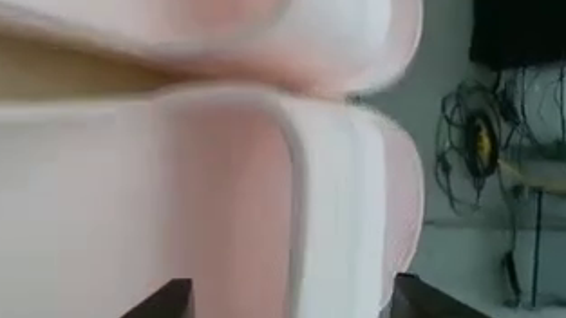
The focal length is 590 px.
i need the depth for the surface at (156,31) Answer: 148 mm.
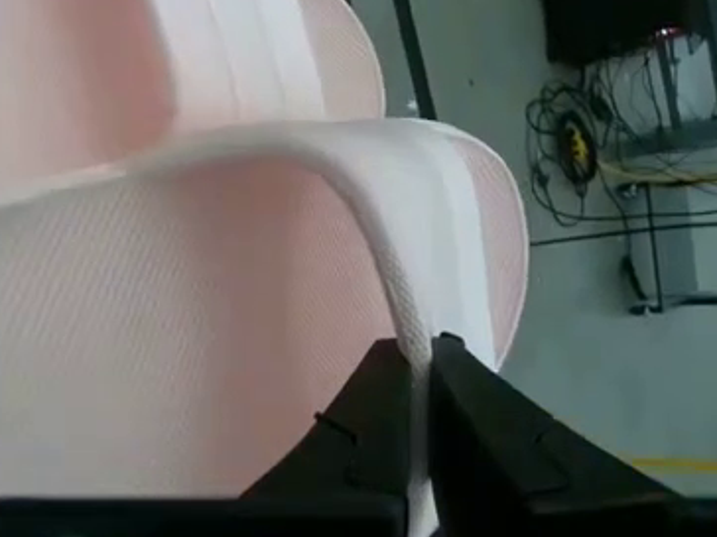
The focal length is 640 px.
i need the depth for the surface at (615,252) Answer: 2634 mm.
